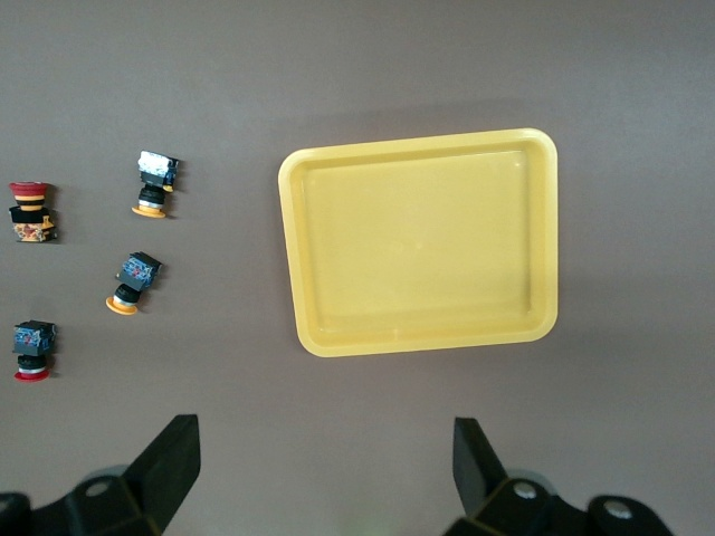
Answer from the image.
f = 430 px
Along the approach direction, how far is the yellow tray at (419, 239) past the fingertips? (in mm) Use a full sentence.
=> Measured along the approach axis, the fingertips are short of the yellow tray at (419, 239) by 404 mm.
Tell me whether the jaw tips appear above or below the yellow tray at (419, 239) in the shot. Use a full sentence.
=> In the shot, the jaw tips are below the yellow tray at (419, 239).
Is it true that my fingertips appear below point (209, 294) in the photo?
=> Yes.
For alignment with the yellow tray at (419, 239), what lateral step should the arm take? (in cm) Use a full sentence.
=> The lateral shift required before the jaws line up with the yellow tray at (419, 239) is 9.1 cm to the right.
